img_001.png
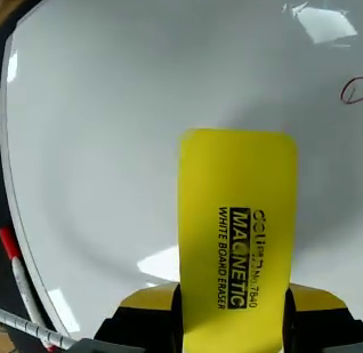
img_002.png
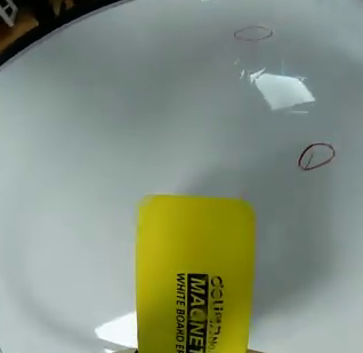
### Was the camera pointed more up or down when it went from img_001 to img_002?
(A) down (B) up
(B)

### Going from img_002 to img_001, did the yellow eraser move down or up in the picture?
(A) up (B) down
(A)

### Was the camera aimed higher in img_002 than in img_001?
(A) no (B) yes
(B)

